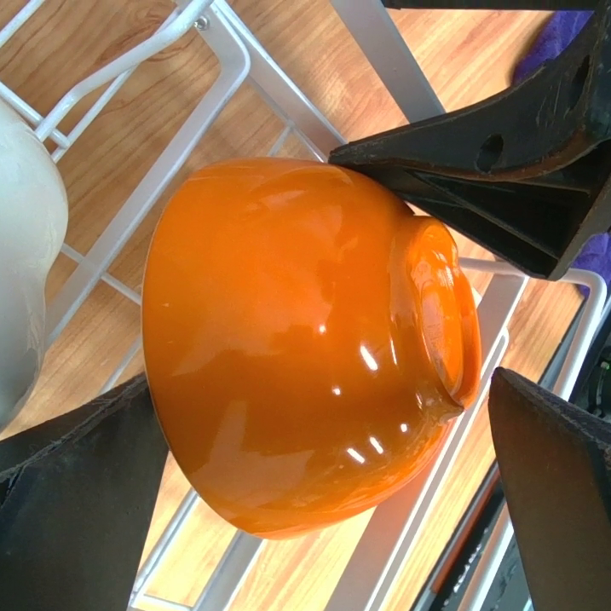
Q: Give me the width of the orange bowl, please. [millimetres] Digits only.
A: 86
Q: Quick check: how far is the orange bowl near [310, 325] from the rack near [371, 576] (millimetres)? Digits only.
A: 104
